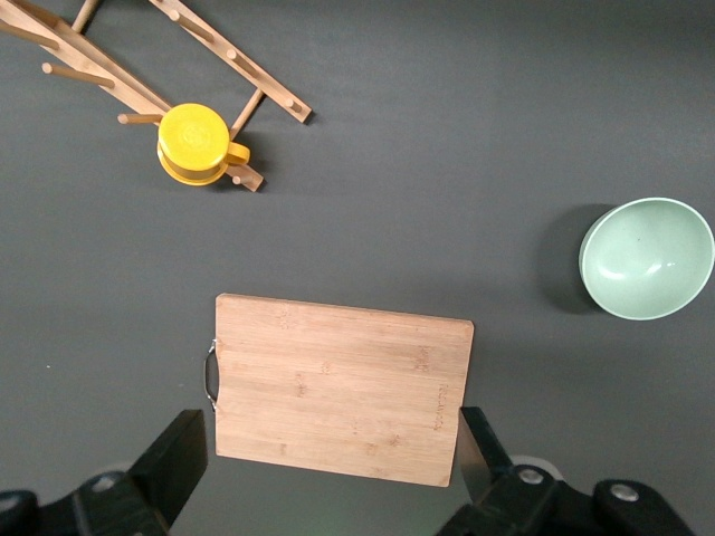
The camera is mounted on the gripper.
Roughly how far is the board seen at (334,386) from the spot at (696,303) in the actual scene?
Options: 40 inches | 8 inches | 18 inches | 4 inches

18 inches

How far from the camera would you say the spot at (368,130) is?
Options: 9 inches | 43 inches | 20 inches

20 inches

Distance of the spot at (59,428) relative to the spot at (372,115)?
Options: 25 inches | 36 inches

25 inches

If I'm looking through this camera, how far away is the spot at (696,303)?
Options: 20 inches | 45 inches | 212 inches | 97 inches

20 inches

